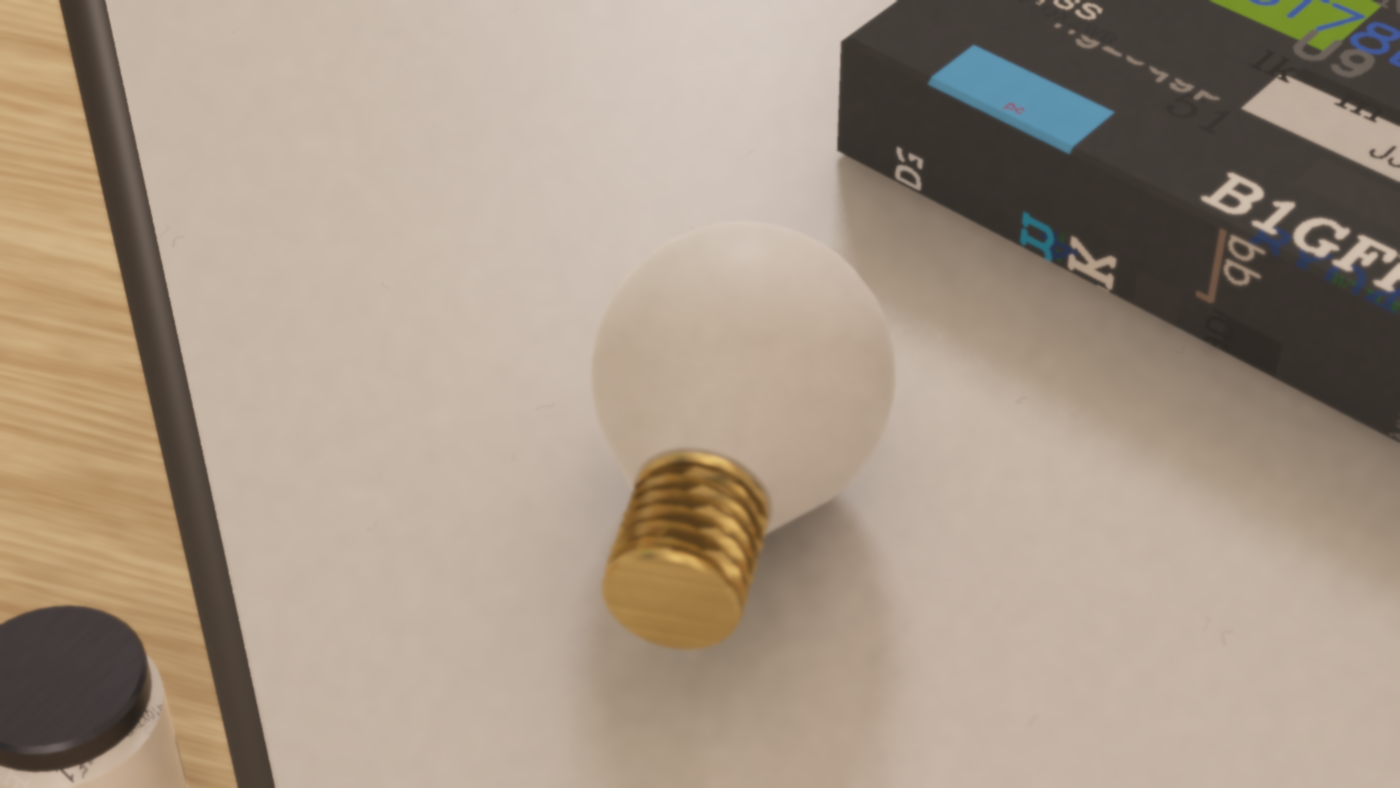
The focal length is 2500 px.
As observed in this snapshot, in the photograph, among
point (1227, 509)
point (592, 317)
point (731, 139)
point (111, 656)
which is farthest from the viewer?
point (111, 656)

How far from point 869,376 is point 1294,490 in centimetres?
6.3

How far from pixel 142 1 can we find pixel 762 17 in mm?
100

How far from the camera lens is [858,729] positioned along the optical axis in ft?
0.975

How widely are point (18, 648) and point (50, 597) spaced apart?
0.608 feet

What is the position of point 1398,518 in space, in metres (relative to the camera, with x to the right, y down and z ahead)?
(0.089, 0.016, 0.321)

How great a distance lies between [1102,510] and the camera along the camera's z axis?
32.2 centimetres

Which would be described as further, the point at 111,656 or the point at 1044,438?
the point at 111,656

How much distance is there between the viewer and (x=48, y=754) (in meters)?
0.928

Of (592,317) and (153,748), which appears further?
(153,748)

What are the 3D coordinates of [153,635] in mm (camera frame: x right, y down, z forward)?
(-246, 109, 1127)

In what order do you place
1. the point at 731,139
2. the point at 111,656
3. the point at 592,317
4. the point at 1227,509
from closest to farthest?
the point at 1227,509 → the point at 592,317 → the point at 731,139 → the point at 111,656

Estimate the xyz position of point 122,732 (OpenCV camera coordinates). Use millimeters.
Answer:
(-218, 128, 943)

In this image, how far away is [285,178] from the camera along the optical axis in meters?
0.372

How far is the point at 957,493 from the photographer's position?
0.325m

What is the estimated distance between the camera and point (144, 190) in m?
0.485

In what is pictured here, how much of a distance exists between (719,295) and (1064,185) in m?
0.070

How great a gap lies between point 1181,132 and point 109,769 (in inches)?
27.15

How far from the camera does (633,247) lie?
1.182ft

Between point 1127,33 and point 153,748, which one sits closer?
point 1127,33

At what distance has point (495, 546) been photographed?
0.319 metres

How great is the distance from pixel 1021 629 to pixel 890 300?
62 millimetres

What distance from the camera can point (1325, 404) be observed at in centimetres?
33.5
